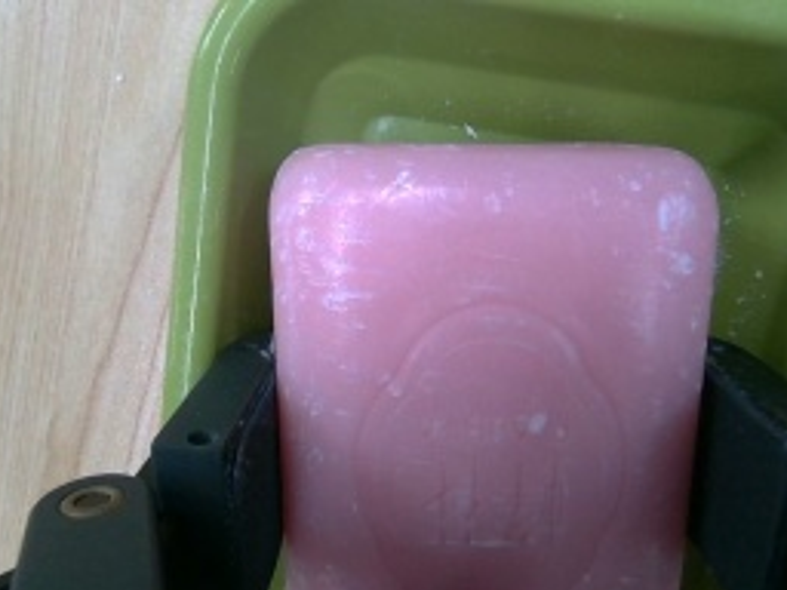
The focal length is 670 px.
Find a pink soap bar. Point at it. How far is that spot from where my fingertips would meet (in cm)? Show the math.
Where the fingertips would meet: at (469, 407), depth ≈ 11.2 cm
Pink soap bar: at (493, 268), depth ≈ 7.6 cm
Forward = object depth − fingertip depth = 7.6 − 11.2 = -3.6 cm
Right of the fingertips ≈ -0.1 cm
Down from the fingertips ≈ -1.8 cm
Total distance = √(forward² + right² + down²) = √((-3.6)² + (-0.1)² + (-1.8)²) = 4.0 cm
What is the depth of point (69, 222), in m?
0.125
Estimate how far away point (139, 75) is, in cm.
11.7
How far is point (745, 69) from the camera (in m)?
0.082
